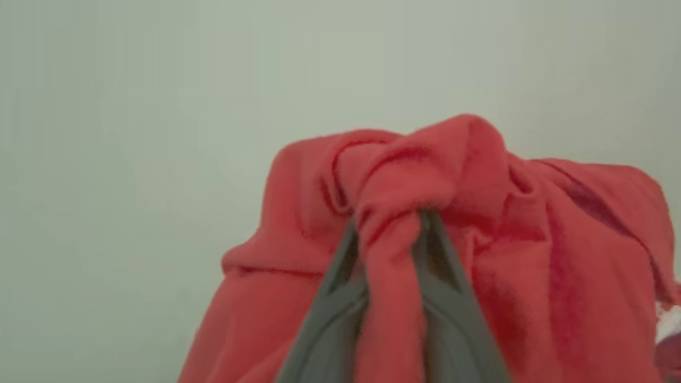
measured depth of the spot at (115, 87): 38.3 cm.
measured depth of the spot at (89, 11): 36.0 cm.
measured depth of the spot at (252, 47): 41.4 cm.
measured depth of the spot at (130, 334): 44.9 cm.
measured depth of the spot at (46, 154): 37.8 cm.
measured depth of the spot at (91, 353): 43.8 cm.
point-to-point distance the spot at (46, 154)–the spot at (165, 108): 9.5 cm.
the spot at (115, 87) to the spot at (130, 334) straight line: 22.7 cm.
